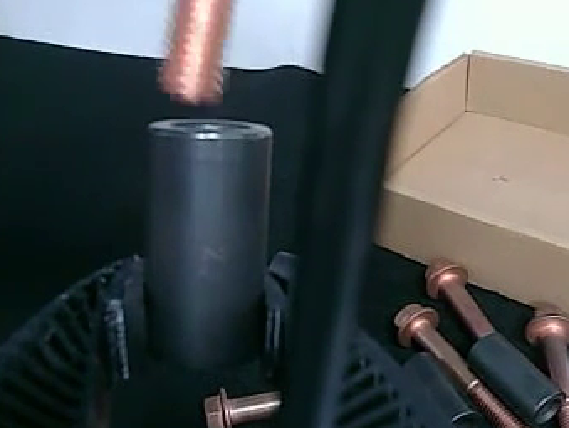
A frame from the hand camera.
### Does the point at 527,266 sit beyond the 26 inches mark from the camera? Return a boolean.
false

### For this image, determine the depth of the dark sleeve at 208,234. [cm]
11.5 centimeters

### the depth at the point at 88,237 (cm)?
39.1 centimeters

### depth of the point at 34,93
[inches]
22.1 inches

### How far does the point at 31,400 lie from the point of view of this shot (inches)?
3.7 inches

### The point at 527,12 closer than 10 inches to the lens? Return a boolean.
false

